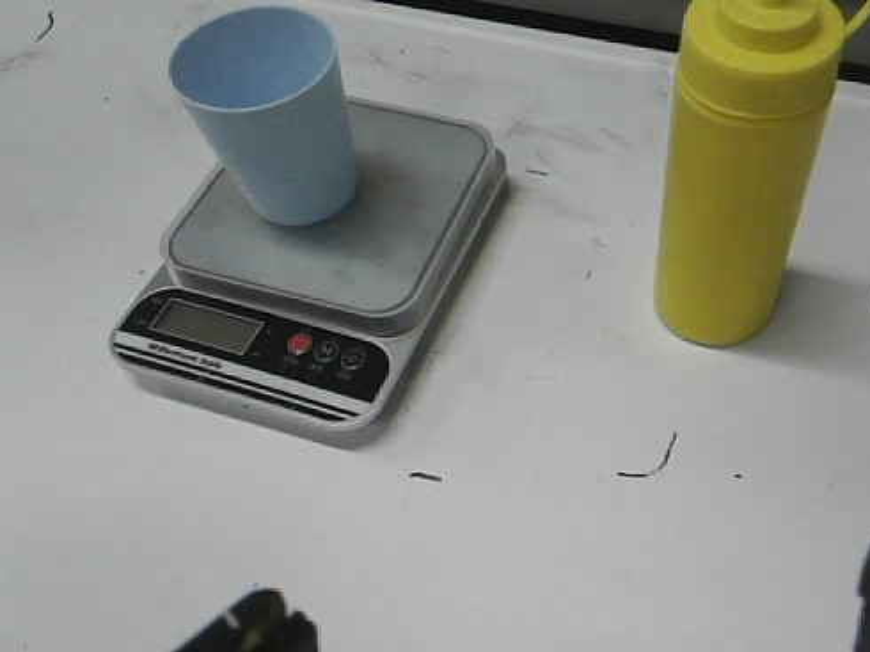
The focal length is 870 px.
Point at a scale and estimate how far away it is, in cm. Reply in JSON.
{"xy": [290, 329], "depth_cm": 43.9}
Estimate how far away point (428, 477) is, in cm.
41.7
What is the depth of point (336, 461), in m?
0.42
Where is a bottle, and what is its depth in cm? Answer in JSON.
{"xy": [755, 79], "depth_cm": 31.8}
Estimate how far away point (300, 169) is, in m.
0.42
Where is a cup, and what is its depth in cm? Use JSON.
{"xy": [254, 75], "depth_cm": 43.0}
